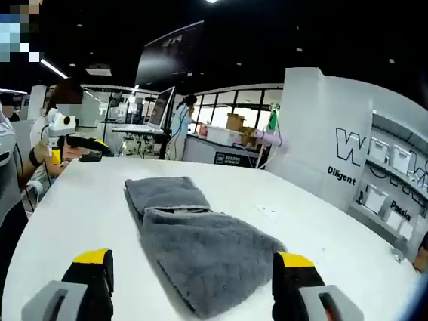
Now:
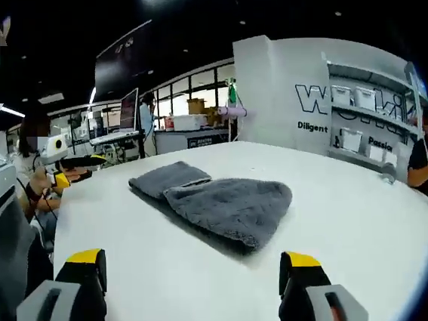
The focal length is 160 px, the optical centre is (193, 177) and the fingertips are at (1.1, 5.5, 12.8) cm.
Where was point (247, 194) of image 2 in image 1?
[235, 243]
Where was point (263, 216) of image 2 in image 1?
[234, 281]
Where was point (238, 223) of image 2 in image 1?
[199, 281]
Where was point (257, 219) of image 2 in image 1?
[226, 282]
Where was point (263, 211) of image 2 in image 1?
[239, 273]
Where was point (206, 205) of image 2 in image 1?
[180, 243]
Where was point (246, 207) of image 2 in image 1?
[222, 262]
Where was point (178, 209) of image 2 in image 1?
[147, 236]
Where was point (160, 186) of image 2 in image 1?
[149, 200]
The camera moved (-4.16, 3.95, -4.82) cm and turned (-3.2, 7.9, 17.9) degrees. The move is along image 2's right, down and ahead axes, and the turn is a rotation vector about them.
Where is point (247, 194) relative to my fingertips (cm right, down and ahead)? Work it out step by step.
Same point in image 1: (235, 243)
Lens distortion: too large to triangulate
Depth: about 26.7 cm
Right of the camera: about 9.4 cm
Down from the camera: about 3.0 cm
Offset = (right, down, depth) - fingertips = (9.4, 3.0, 26.7) - (1.1, 5.5, 12.8) = (8.3, -2.5, 13.9) cm
Between the fingers? no
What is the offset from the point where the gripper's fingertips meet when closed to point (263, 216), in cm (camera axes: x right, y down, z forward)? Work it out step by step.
Same point in image 1: (234, 281)
Lens distortion: too large to triangulate
Depth: about 20.8 cm
Right of the camera: about 9.9 cm
Down from the camera: about 5.6 cm
Offset = (right, down, depth) - fingertips = (9.9, 5.6, 20.8) - (1.1, 5.5, 12.8) = (8.8, 0.1, 8.0) cm
Between the fingers? no
